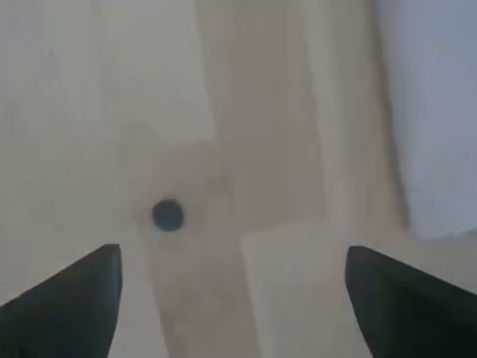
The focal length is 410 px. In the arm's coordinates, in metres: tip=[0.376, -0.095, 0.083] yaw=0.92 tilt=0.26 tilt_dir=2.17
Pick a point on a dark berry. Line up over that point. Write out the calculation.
Dark berry: at (169, 215)
Going straight down, the gripper lands at: (194, 221)
Gap right in the image ≈ -0.012 m
Gap up in the image ≈ 0.003 m
Image right, in the arm's axes = (cos(yaw), sin(yaw)) = (cos(0.92), sin(0.92)) = (0.606, 0.796)
Image up, in the arm's axes = (-sin(yaw), cos(yaw)) = (-0.796, 0.606)
Move = gap right · image right + gap up · image up = -0.012 · (0.606, 0.796) + 0.003 · (-0.796, 0.606) = (-0.010, -0.008) m
Target = tip + move = (0.376, -0.095) + (-0.010, -0.008) = (0.366, -0.103) m
Distance to move = √((-0.010)² + (-0.008)²) = 0.013 m
Lined up already (within 0.02 m)? 0.013 < 0.02, so yes
